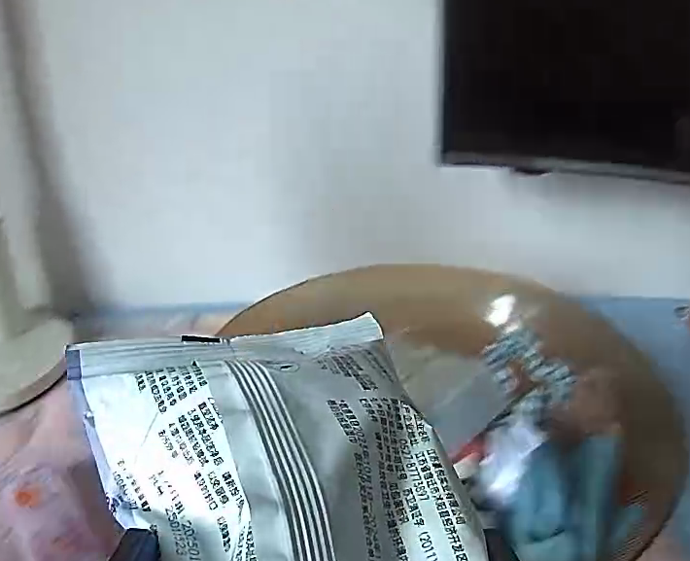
viewer distance to pixel (59, 413) ... 38.8 centimeters
estimated depth of pixel (197, 196) ... 49.4 centimeters
pixel (617, 161) depth estimate ... 38.1 centimeters
depth reading for pixel (238, 31) ... 43.0 centimeters
pixel (142, 439) camera distance ... 10.8 centimeters
pixel (10, 276) z-depth ... 44.9 centimeters
